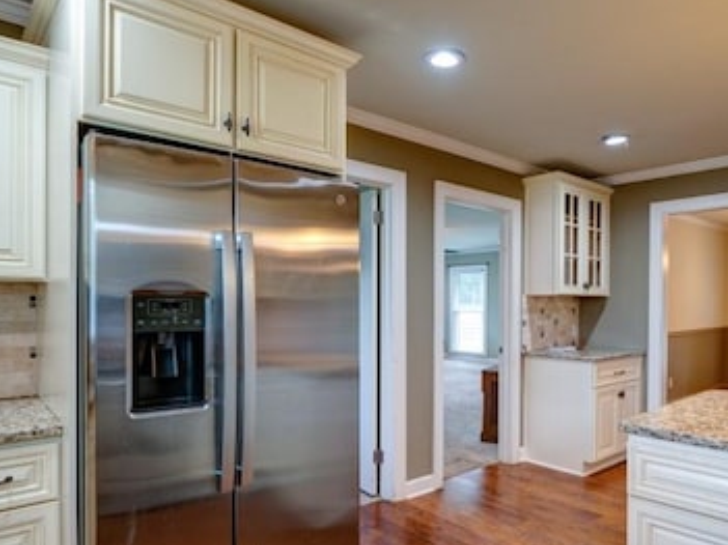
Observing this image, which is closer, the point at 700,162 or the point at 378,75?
the point at 378,75

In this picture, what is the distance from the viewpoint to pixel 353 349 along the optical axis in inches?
84.4

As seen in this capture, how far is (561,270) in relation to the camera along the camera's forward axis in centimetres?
408

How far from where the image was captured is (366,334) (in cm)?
351

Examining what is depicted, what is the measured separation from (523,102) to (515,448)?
8.69 feet

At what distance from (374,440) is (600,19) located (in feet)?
8.61

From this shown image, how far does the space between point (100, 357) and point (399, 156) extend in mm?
2319

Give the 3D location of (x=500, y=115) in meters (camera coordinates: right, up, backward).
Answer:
(0.81, 0.91, -3.19)

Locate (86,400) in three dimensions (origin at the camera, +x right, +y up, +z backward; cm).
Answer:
(-75, -36, -162)

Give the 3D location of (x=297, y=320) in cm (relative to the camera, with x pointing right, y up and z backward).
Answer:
(-22, -18, -200)

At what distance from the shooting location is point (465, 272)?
31.3ft

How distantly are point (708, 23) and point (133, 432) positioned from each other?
8.14 feet

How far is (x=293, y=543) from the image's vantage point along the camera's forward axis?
196 cm

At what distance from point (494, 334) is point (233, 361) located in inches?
305

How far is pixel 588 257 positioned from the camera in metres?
4.33

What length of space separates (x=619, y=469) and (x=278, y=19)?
3.84m

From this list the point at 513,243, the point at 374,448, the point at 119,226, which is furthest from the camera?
the point at 513,243

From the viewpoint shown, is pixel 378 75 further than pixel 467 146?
No

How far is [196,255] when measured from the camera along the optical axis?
1.79 m

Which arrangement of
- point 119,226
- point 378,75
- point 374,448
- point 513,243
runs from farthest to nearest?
point 513,243 > point 374,448 > point 378,75 > point 119,226

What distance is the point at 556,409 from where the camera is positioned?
403 centimetres

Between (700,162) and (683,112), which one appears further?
(700,162)

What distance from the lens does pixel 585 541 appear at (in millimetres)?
2776
